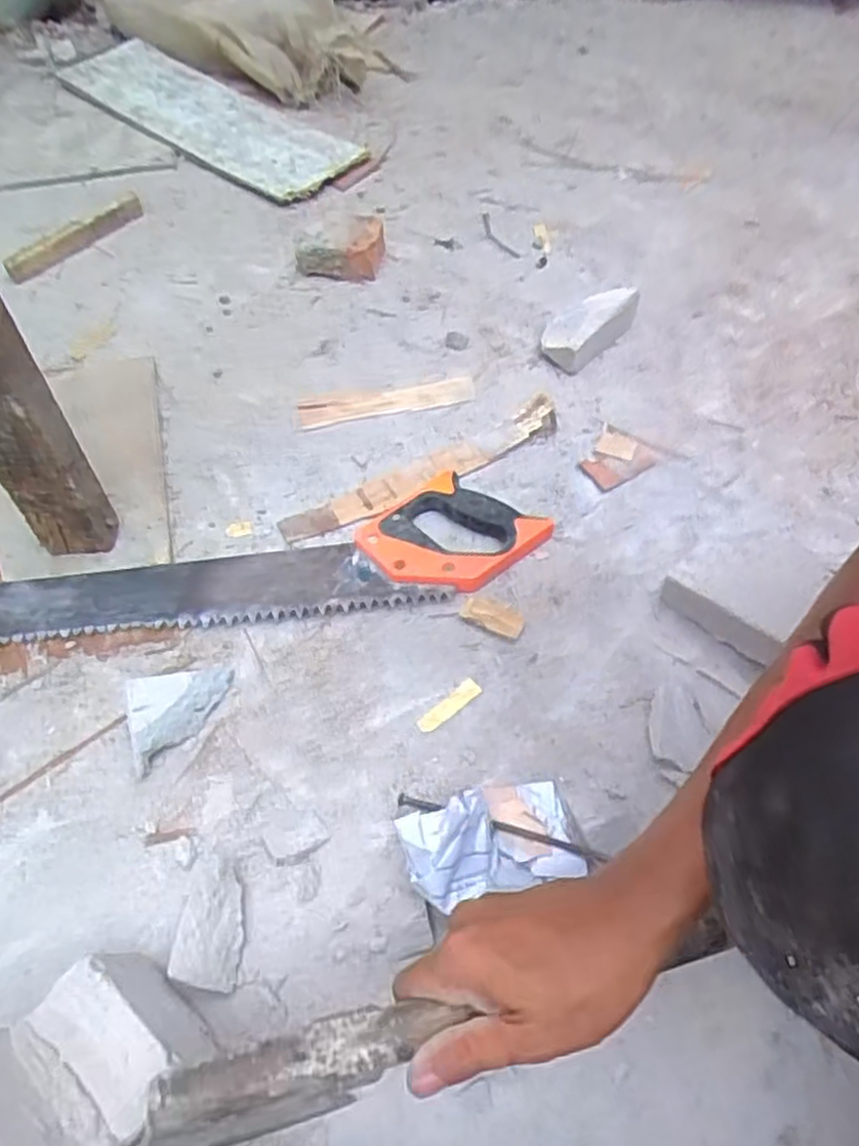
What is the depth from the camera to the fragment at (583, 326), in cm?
85.0
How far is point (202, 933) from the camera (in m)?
0.511
